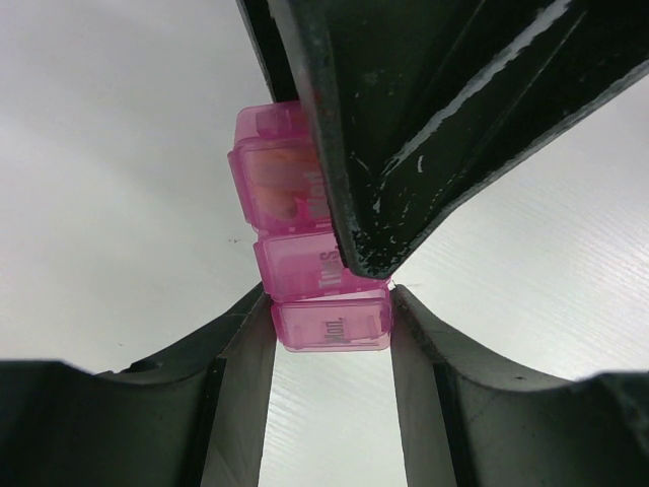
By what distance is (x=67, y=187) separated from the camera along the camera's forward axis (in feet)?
0.682

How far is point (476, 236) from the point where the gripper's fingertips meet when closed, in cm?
12.0

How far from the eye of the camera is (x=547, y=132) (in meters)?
0.072

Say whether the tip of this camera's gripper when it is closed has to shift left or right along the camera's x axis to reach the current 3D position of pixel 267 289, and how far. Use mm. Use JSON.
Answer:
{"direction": "left", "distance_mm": 20}

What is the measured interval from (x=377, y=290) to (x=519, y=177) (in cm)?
14.9

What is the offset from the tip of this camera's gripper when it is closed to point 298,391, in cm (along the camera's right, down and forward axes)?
(-1.9, 6.8, 8.5)

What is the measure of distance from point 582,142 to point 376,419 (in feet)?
0.671

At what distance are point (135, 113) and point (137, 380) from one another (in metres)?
0.186

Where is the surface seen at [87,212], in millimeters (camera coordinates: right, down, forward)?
(-130, -17, 211)

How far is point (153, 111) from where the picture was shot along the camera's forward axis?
20.6cm

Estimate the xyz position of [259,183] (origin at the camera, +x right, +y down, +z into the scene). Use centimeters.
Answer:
(-1.8, -1.6, 10.1)

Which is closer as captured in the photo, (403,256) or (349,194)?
(349,194)

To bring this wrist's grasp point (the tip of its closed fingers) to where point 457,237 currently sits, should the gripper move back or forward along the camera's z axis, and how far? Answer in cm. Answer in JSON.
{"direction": "forward", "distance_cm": 8.1}

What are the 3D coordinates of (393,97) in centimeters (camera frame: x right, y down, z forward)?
(1.0, -2.3, 6.2)

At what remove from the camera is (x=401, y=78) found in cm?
6.0

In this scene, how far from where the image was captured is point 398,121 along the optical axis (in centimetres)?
6.6

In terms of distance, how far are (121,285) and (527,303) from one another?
0.778 ft

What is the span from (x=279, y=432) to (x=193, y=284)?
0.339 ft

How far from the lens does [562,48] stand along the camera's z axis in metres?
0.060

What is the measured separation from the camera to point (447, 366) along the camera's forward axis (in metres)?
0.076

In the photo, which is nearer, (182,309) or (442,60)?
(442,60)

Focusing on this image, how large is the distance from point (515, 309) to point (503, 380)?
0.195 m

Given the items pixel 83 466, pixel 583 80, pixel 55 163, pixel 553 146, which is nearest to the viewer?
pixel 83 466

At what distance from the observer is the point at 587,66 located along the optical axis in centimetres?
6.2

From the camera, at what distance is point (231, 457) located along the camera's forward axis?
0.083 meters

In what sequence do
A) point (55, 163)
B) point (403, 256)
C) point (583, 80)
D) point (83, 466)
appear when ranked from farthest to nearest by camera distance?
point (55, 163), point (403, 256), point (583, 80), point (83, 466)

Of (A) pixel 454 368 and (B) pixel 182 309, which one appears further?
(B) pixel 182 309
